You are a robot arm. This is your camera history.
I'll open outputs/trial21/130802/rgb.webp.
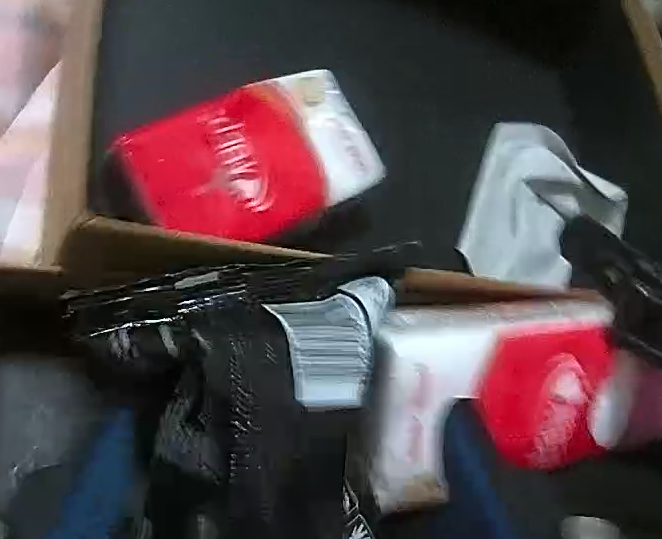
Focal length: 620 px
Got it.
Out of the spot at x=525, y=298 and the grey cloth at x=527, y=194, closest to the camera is the spot at x=525, y=298.
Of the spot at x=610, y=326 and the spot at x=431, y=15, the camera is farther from the spot at x=431, y=15.
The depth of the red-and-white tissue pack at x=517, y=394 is 15.7 cm.
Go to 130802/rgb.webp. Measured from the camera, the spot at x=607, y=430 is 17.5 cm away.
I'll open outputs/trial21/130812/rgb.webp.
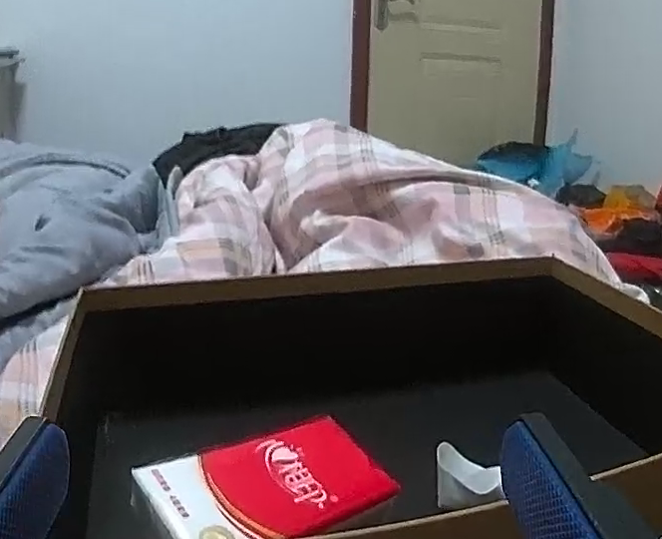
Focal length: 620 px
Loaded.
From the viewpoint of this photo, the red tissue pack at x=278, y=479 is 22.8 cm away.
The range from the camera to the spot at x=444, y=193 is 55.0 cm.
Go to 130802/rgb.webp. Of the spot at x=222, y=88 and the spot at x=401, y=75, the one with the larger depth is the spot at x=401, y=75.
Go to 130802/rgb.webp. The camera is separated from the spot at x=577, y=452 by 17.0 cm.
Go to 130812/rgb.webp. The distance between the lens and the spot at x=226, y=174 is 61.5 cm.
